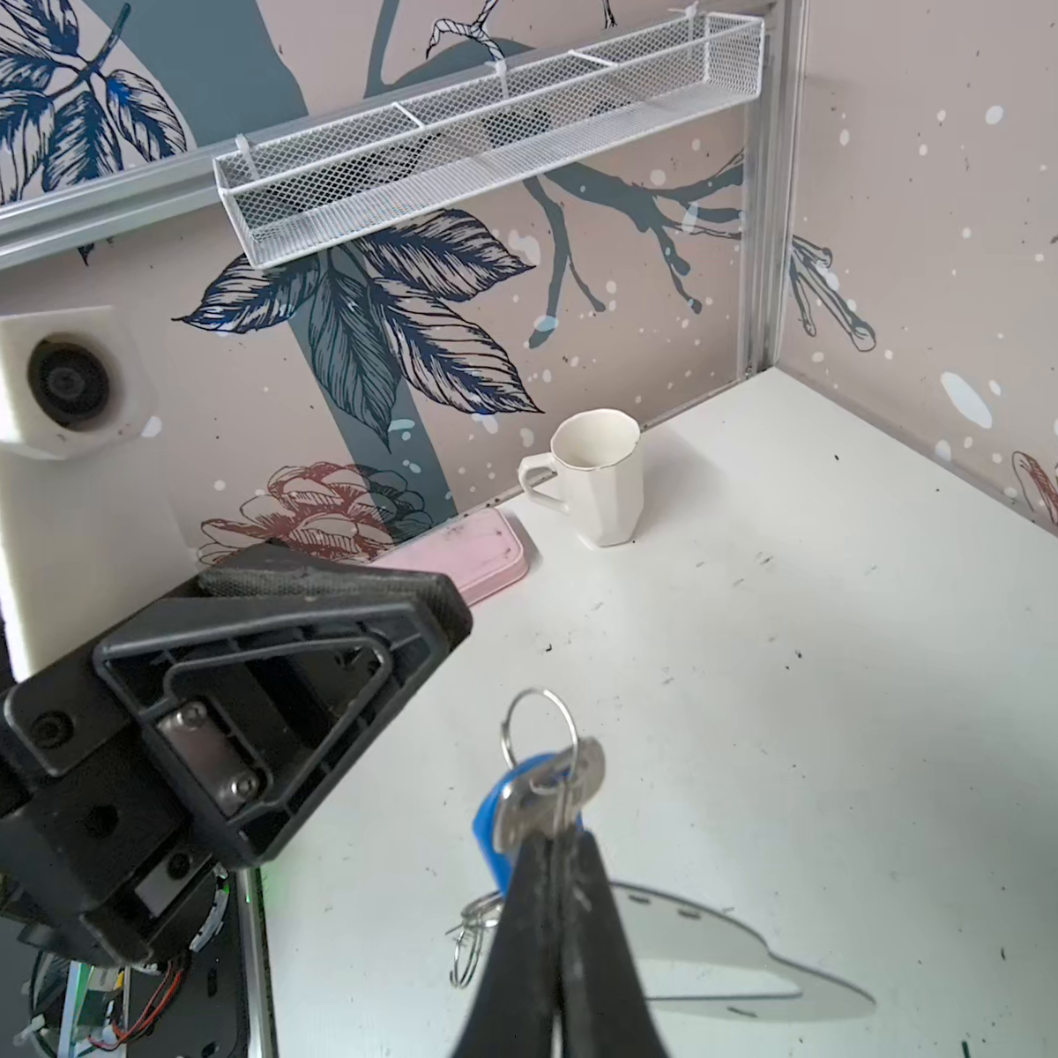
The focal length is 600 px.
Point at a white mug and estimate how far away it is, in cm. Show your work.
Position in the image: (593, 497)
Edge pixels: (564, 514), (636, 421)
Size in pixels = √((636 - 564)² + (514 - 421)²) = 118 px
Real size ≈ 10.9 cm
Distance = focal length · real size / size in pixels = 600 · 10.9 / 118 = 55.4 cm
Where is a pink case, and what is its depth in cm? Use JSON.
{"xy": [476, 553], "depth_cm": 59.6}
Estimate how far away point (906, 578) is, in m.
0.524
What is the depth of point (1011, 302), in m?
0.526
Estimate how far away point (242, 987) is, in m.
0.393
